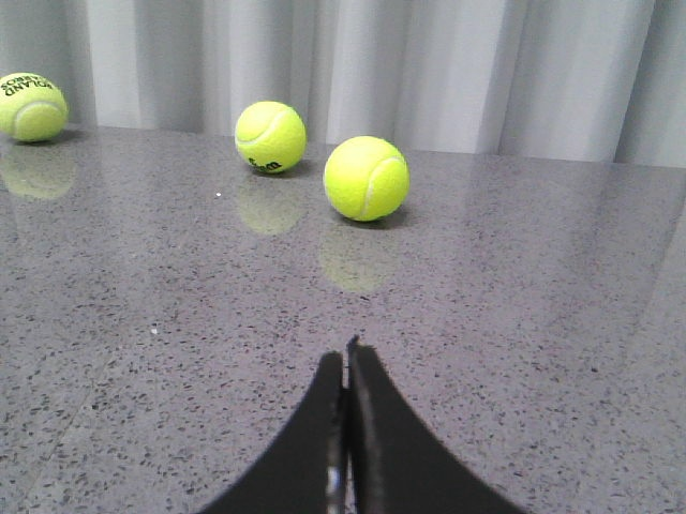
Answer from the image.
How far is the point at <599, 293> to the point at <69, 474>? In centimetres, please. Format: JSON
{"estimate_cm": 31.1}
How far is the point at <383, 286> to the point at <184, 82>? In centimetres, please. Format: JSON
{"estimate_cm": 41.9}
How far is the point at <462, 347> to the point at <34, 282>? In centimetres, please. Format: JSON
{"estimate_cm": 24.0}
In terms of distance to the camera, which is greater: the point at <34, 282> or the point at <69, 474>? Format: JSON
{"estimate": "point at <34, 282>"}
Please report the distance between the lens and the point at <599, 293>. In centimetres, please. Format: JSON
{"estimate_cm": 34.5}
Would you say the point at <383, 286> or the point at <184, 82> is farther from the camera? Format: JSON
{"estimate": "point at <184, 82>"}
